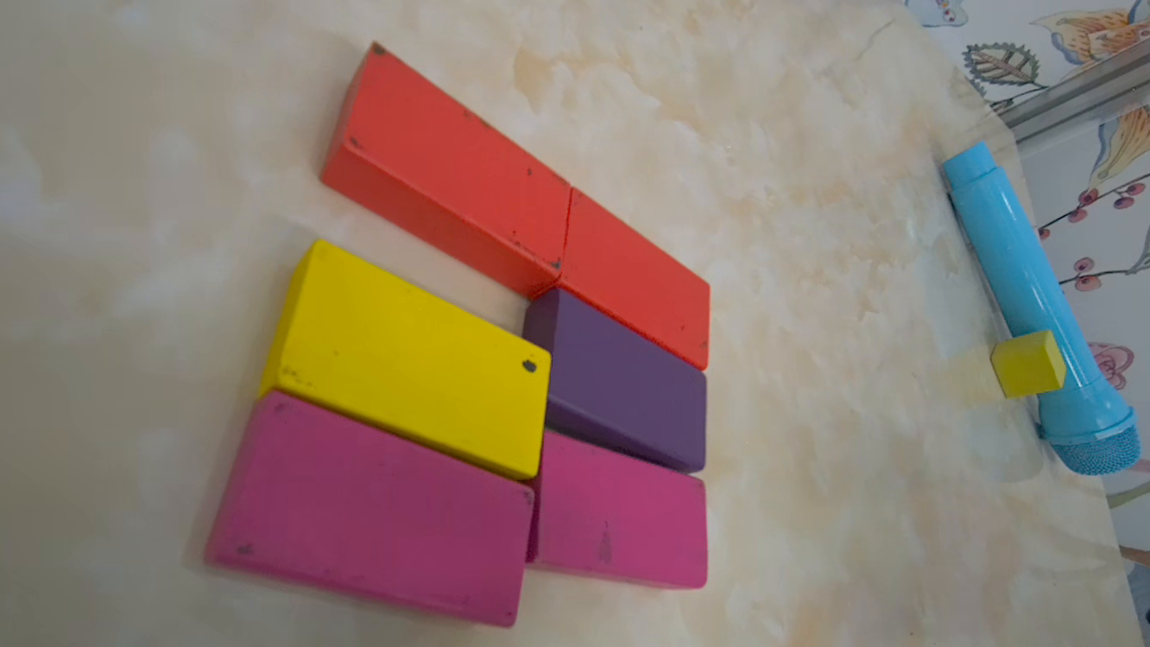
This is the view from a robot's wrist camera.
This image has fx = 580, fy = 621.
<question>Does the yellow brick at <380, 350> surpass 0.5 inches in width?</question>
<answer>Yes</answer>
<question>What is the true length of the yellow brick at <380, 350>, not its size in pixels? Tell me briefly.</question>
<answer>My estimate is 2.3 inches.</answer>
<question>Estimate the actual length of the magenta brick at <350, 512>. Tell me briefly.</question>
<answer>2.3 inches, roughly.</answer>
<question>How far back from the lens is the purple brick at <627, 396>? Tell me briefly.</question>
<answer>That's 6.1 inches.</answer>
